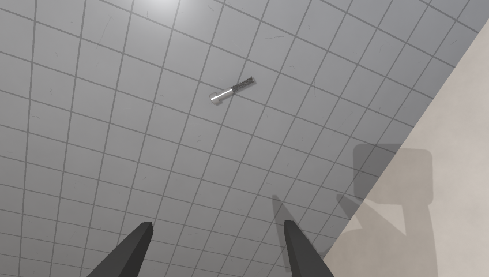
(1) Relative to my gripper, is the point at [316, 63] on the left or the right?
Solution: Right.
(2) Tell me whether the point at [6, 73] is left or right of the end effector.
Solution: Left.
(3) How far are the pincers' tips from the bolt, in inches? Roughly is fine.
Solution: 9 inches.
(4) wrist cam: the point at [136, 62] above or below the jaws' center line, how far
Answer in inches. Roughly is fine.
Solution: Up 2 inches.
